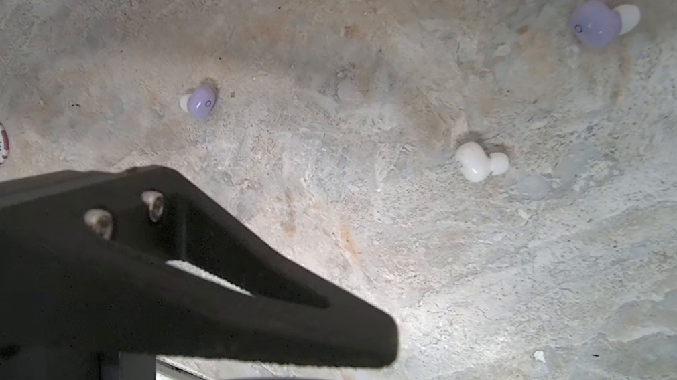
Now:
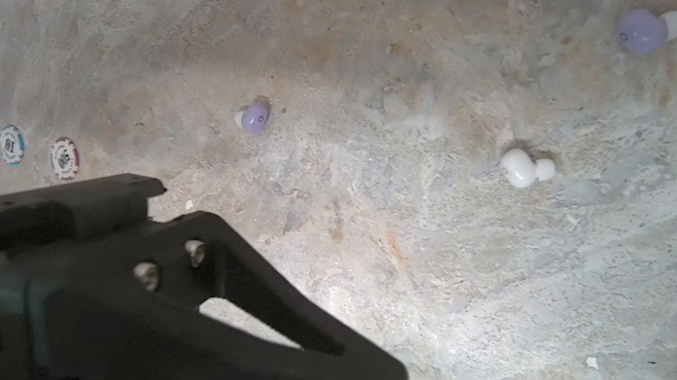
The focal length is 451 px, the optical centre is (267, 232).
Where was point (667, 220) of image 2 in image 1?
[614, 216]
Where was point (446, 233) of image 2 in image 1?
[400, 226]
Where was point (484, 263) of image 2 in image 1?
[437, 258]
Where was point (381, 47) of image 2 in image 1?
[335, 30]
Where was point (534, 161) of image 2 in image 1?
[488, 154]
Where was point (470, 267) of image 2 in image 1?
[423, 262]
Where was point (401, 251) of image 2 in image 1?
[355, 245]
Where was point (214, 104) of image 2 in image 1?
[157, 85]
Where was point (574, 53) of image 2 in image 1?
[530, 44]
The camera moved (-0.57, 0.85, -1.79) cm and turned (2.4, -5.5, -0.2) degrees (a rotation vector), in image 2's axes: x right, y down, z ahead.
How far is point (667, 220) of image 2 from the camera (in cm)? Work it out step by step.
Match in image 1: (614, 216)
Lens distortion: small
Without the rotation = (614, 216) rotated by (-2.4, 5.5, 0.2) degrees = (688, 236)
Parallax in x = 688 − 667 = 21 px
Pixels from centre = 688 − 267 = 421 px
Depth = (focal length × move right − pixels from centre × move ahead) / parallax = (451 × (-0.57) − 421 × (-1.79)) / 21 = (-257.07 − (-753.59)) / 21 = 496.52 / 21 = 23.6 cm
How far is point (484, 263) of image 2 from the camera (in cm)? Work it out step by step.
Match in image 1: (437, 258)
Lens distortion: small
Without the rotation = (437, 258) rotated by (-2.4, 5.5, 0.2) degrees = (489, 279)
Parallax in y = 279 − 263 = 16 px
Pixels from centre = 279 − 232 = 47 px
Depth = (focal length × move down − pixels from centre × move ahead) / parallax = (451 × 0.85 − 47 × (-1.79)) / 16 = (383.35 − (-84.13)) / 16 = 467.48 / 16 = 29.2 cm
